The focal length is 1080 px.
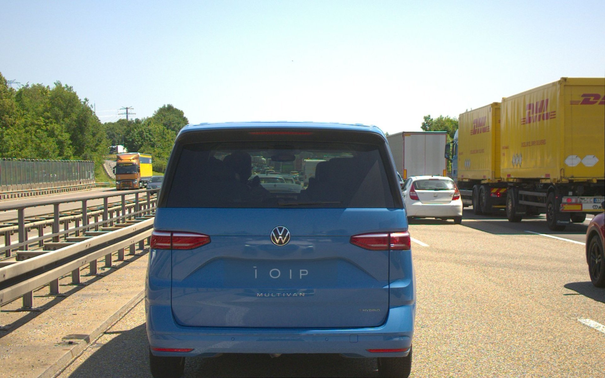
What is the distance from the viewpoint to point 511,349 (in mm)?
9409

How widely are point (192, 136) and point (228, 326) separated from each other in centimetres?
127

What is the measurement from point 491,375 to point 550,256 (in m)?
12.6

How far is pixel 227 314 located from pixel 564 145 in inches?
909

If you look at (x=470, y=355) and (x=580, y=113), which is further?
(x=580, y=113)

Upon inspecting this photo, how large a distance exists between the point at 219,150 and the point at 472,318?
5.19 metres

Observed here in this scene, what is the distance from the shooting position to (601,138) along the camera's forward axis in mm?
28226

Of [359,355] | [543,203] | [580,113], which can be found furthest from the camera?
[543,203]

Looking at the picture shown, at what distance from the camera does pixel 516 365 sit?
8.68 meters

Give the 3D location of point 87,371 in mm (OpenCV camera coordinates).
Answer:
(-1625, 1414, 8230)

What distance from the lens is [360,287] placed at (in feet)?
23.3

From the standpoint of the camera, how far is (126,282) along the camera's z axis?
14.4 metres

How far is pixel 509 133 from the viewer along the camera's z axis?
122 feet

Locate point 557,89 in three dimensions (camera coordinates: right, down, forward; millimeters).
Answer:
(7052, -2617, 29650)

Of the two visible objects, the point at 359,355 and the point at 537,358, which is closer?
the point at 359,355

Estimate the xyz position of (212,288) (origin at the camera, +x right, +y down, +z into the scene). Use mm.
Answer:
(-579, 673, 7112)

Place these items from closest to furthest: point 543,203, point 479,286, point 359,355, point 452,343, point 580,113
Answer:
point 359,355, point 452,343, point 479,286, point 580,113, point 543,203

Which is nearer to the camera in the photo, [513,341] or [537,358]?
[537,358]

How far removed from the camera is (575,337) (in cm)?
1019

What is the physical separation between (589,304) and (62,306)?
612cm

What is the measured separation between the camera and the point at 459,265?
1831cm

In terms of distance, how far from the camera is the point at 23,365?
807 centimetres

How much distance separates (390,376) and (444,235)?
2030cm
